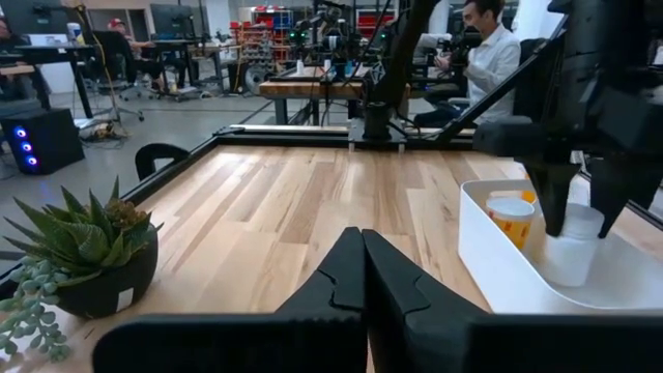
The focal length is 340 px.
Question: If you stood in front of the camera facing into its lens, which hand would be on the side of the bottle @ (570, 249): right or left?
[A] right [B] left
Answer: B

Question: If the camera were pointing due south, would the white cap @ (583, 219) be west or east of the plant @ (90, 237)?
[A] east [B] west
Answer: B

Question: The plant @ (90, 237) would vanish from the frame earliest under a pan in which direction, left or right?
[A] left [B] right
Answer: B

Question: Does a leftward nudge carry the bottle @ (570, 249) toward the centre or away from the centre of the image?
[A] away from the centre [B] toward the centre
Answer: B

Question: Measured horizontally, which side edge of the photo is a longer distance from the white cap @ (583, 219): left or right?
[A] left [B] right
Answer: A

